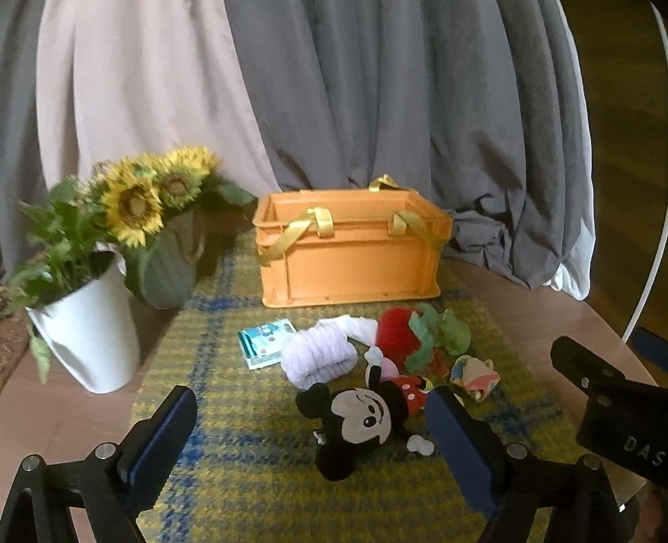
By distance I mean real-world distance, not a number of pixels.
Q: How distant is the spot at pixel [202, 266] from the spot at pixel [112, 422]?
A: It comes to 0.367 m.
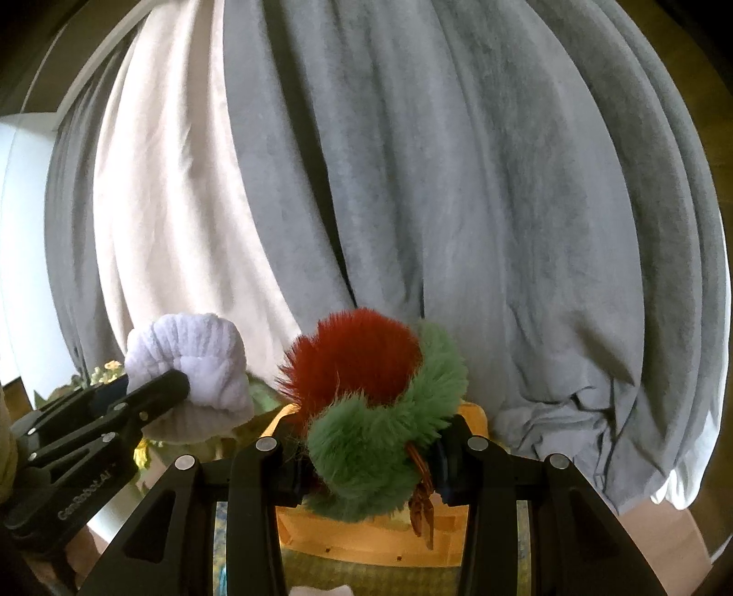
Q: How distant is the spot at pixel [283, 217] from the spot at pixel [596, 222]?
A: It comes to 0.377 m.
